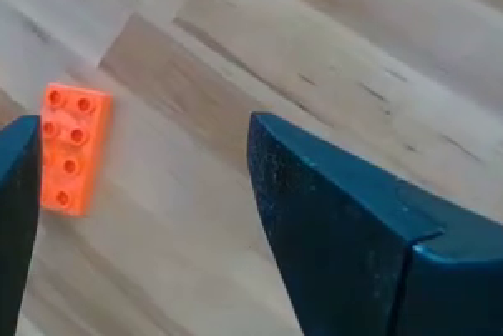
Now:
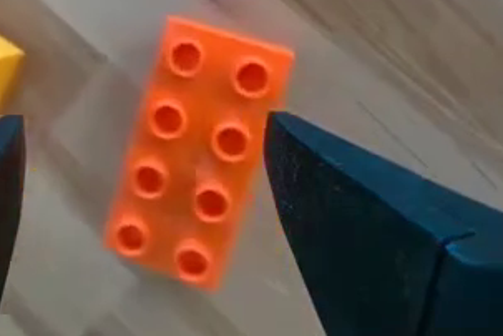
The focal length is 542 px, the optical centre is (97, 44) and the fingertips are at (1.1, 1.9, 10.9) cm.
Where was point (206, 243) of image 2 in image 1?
[68, 187]
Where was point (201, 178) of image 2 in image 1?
[65, 155]
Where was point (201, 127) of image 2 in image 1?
[63, 130]
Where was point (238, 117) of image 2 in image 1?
[79, 123]
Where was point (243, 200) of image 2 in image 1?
[84, 164]
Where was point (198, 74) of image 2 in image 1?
[60, 105]
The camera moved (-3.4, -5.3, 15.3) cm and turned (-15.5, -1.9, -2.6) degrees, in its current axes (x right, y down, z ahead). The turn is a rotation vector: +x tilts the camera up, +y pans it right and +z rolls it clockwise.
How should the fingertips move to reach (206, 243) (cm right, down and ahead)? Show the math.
Match in image 1: (68, 187)
Lens distortion: small
Corrected for the turn = (68, 187) rotated by (15.5, 1.9, 2.6) degrees = (84, 36)
Shift in y = 36 - 243 = -207 px
Pixels from centre = 36 - 44 = -8 px
Depth = (focal length * move down - pixels from centre * move ahead) / shift = (542 * (-5.3) - (-8) * 15.3) / (-207) = (-2872.6 - (-122.4)) / (-207) = -2750.2 / (-207) = 13.3 cm
Right of the camera = (x - centre x) * depth / focal length = (206 - 97) * 13.3 / 542 = 2.7 cm
Down from the camera = (y - centre y) * depth / focal length = (243 - 44) * 13.3 / 542 = 4.9 cm
From the fingertips = (right, down, depth) - fingertips = (2.7, 4.9, 13.3) - (1.1, 1.9, 10.9) = (1.6, 3.0, 2.4) cm
Would closing now pinch that exact spot? no
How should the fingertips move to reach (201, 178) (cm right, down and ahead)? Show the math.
Match in image 1: (65, 155)
Lens distortion: small
Corrected for the turn = (65, 155) rotated by (15.5, 1.9, 2.6) degrees = (82, 6)
Shift in y = 6 - 178 = -172 px
Pixels from centre = 6 - 44 = -38 px
Depth = (focal length * move down - pixels from centre * move ahead) / shift = (542 * (-5.3) - (-38) * 15.3) / (-172) = (-2872.6 - (-581.4)) / (-172) = -2291.2 / (-172) = 13.3 cm
Right of the camera = (x - centre x) * depth / focal length = (201 - 97) * 13.3 / 542 = 2.6 cm
Down from the camera = (y - centre y) * depth / focal length = (178 - 44) * 13.3 / 542 = 3.3 cm
From the fingertips = (right, down, depth) - fingertips = (2.6, 3.3, 13.3) - (1.1, 1.9, 10.9) = (1.5, 1.4, 2.4) cm
Would closing now pinch that exact spot? no
